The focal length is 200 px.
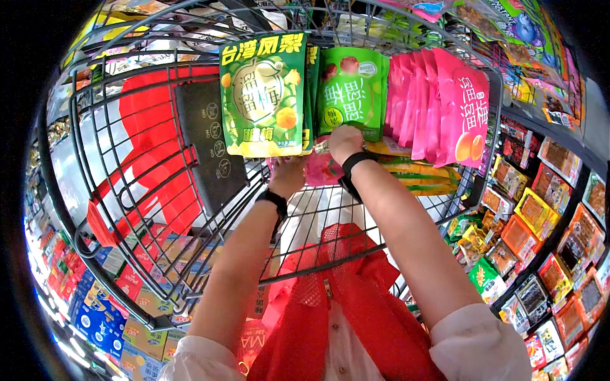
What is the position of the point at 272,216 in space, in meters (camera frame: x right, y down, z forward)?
(-0.089, 0.021, 0.334)

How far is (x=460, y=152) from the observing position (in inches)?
11.70

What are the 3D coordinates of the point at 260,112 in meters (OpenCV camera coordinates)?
(-0.109, -0.161, 0.304)

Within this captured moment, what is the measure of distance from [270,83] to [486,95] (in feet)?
1.433

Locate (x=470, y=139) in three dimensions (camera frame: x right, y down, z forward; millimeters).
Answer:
(287, -128, 287)

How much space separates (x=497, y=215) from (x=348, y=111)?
109.1 cm

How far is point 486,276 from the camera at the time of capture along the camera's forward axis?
2.789 feet

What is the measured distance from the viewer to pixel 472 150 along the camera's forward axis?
11.81 inches

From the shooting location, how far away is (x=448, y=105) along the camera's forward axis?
261 mm

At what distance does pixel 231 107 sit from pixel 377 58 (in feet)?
1.204

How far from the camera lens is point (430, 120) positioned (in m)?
0.314

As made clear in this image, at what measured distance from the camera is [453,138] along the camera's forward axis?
28.7 cm

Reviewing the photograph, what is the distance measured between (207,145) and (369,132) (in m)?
0.376

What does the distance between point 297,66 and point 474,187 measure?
49.3cm

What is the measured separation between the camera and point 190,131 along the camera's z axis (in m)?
0.263

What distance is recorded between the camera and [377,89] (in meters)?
0.409

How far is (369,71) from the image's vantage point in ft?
1.260

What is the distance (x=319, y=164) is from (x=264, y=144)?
22.2 centimetres
